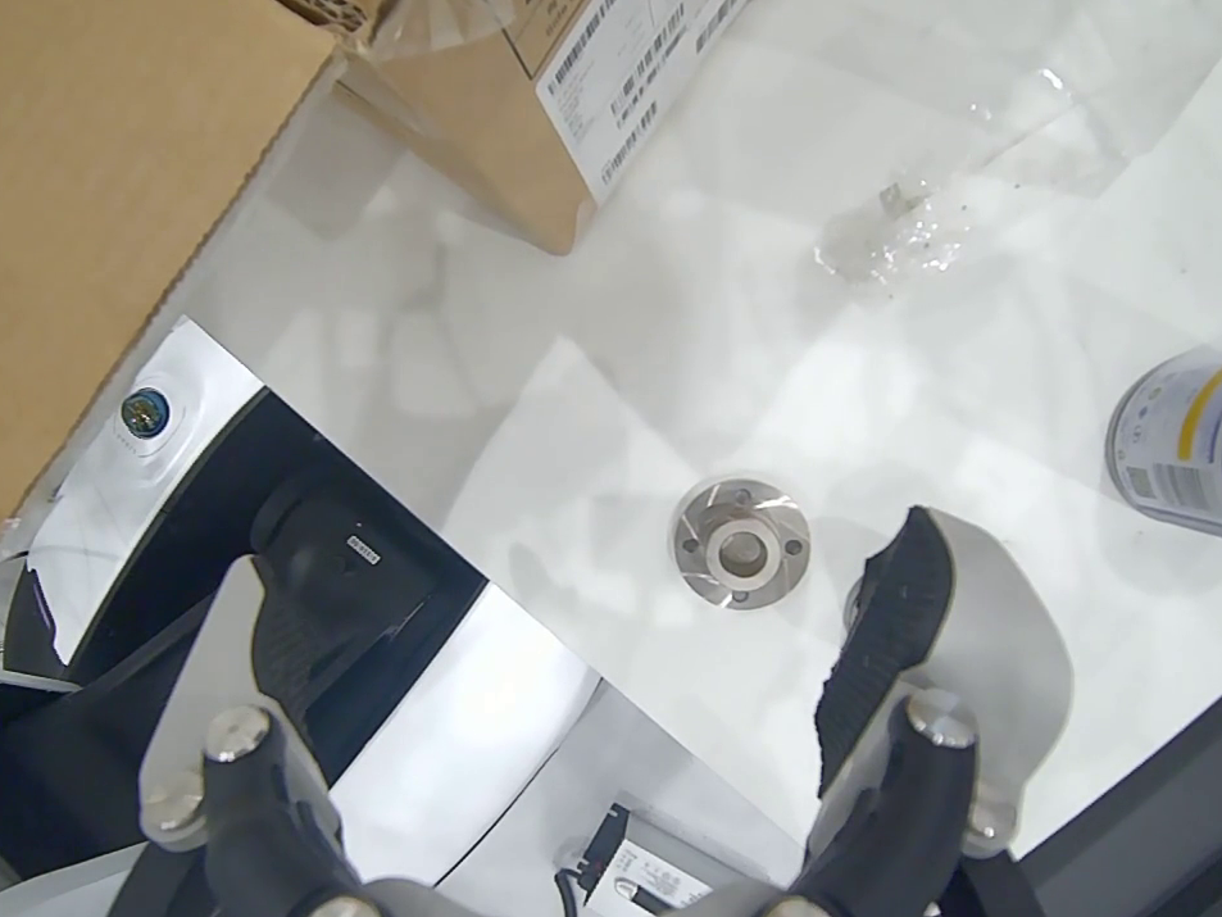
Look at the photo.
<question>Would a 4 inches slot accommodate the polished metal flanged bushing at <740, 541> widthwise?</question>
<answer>Yep.</answer>
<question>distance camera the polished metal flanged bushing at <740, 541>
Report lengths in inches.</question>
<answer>About 9.9 inches.</answer>
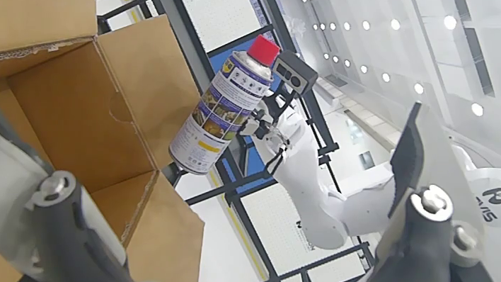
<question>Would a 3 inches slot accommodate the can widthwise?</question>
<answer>Yep.</answer>
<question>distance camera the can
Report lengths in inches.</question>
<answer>About 15.9 inches.</answer>
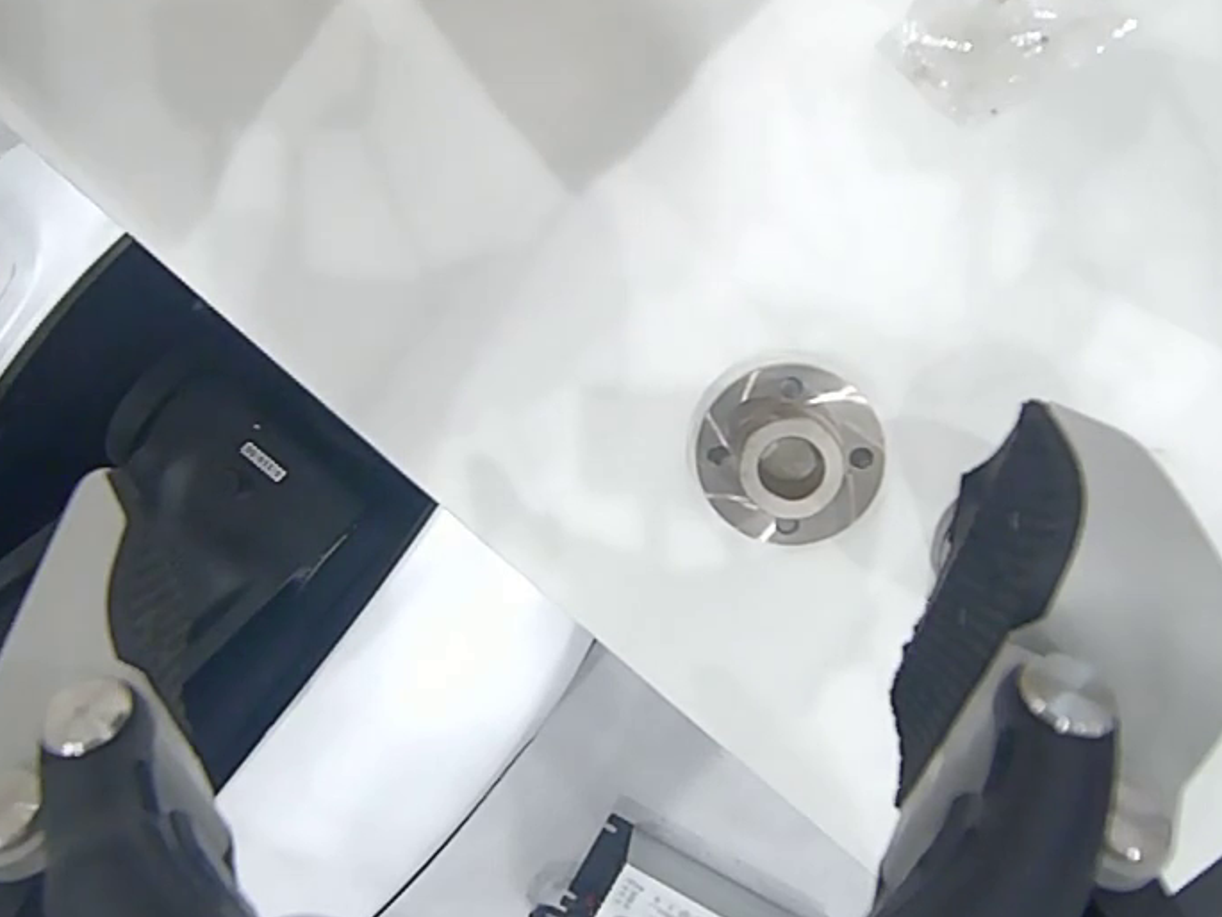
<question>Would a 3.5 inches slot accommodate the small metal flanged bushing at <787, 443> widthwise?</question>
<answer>Yep.</answer>
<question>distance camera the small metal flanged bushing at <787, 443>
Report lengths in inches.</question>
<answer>About 9.9 inches.</answer>
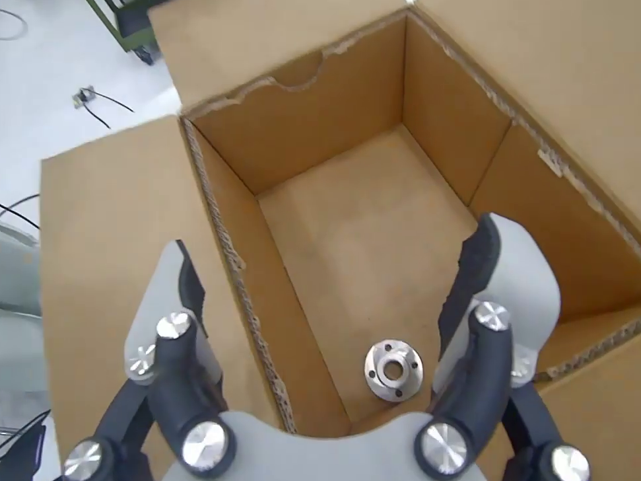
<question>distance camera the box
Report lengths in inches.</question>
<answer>About 7.9 inches.</answer>
